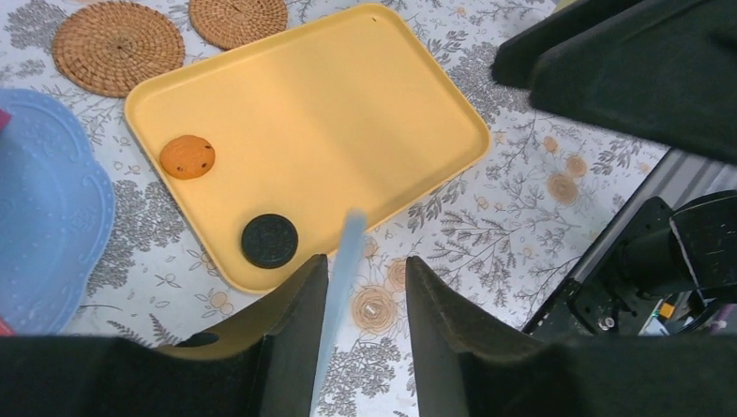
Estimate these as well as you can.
Input: The point at (503, 94) — depth?
A: 48 cm
B: 94 cm
Output: A
Input: Give me the depth of the point at (304, 256).
A: 20 cm
B: 35 cm
Output: B
Input: If I drew a straight line from the point at (304, 256) to the point at (4, 228), how long would it be?
A: 22 cm
B: 13 cm
Output: A
Input: The point at (4, 228) farther than the point at (562, 54) by?
A: 21 cm
B: 12 cm
Output: A
